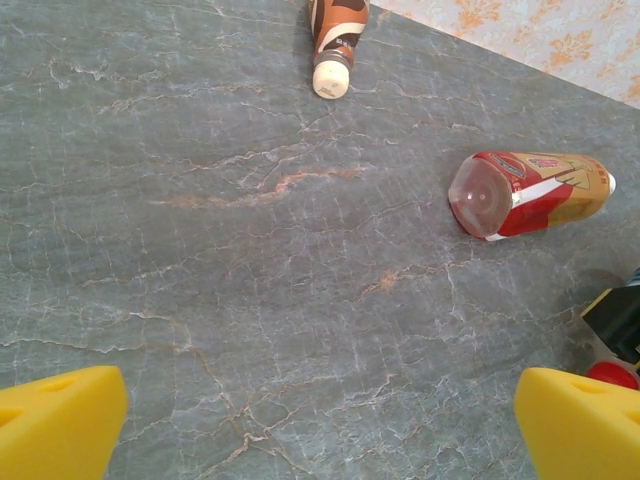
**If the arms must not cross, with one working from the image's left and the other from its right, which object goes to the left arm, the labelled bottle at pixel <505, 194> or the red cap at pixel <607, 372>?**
the labelled bottle

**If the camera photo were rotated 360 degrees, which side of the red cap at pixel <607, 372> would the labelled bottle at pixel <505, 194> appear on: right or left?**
left

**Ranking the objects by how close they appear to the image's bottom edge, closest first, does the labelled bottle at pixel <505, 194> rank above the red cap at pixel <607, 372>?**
no

